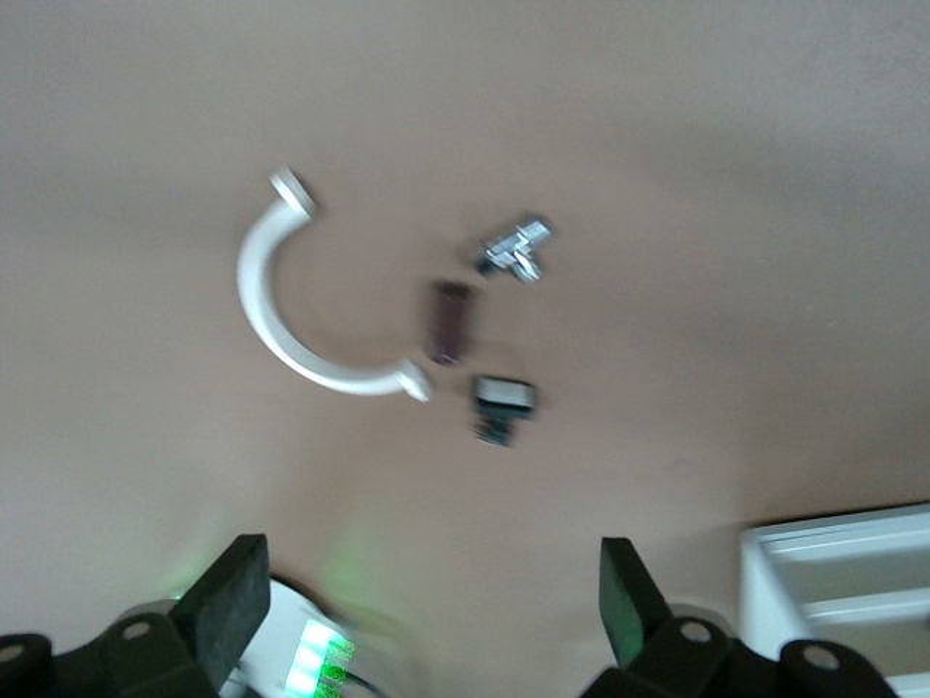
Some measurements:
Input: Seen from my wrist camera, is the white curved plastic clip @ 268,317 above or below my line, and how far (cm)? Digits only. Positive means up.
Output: 6.7
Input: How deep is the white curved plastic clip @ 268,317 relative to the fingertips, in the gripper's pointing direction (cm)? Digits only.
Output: 29.1
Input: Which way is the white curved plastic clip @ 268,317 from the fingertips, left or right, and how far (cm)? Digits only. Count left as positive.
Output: 15.1
